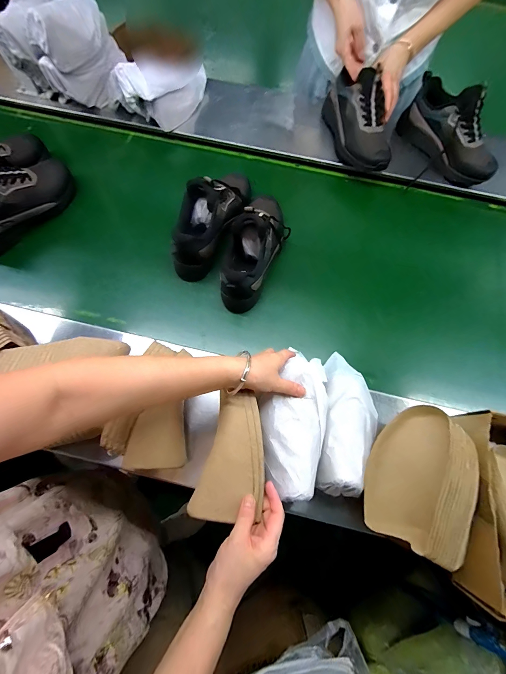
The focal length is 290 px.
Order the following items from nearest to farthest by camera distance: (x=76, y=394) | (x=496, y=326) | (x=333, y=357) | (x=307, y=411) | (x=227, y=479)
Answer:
(x=76, y=394) → (x=227, y=479) → (x=307, y=411) → (x=333, y=357) → (x=496, y=326)

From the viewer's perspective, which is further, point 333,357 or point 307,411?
point 333,357

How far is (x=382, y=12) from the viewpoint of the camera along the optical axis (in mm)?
585

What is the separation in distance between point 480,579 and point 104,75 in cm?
125.2

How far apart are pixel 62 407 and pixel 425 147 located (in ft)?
3.000

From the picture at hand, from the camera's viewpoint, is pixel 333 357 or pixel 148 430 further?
pixel 333 357

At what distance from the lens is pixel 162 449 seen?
453mm

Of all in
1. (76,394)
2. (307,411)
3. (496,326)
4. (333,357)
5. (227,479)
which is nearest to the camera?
(76,394)

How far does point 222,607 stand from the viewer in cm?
32.1

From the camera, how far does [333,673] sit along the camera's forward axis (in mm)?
618

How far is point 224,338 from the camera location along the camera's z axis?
2.021 feet

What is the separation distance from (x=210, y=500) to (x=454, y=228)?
815 millimetres

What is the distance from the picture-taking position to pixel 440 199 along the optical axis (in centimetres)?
72.0

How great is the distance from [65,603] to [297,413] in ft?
1.581

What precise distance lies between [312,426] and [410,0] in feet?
2.862

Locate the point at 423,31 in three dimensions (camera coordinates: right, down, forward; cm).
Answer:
(37.8, -67.6, 60.6)

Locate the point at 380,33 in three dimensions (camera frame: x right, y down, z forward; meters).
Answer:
(0.284, -0.676, 0.611)

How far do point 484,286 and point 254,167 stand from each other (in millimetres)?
655

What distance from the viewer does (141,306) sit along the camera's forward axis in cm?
62.6

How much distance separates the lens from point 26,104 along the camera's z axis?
0.812 m

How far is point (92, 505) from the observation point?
0.662 metres

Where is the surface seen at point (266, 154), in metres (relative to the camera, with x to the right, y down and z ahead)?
(0.037, -0.489, 0.751)

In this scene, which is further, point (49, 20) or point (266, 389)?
point (49, 20)
